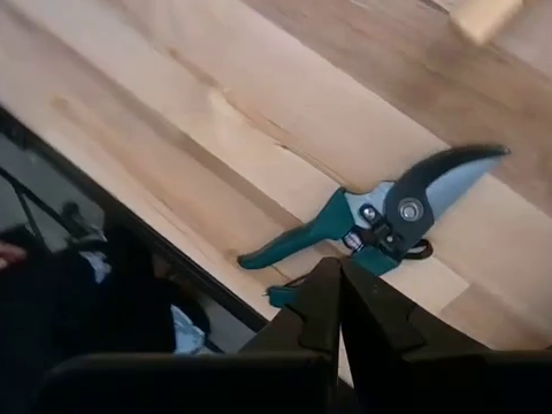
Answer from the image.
the green-handled pruners at pixel (376, 219) left-right offset from the jaws (inches; count right as positive): 1.0
fingertip approach offset of the green-handled pruners at pixel (376, 219) (inches): 3.3
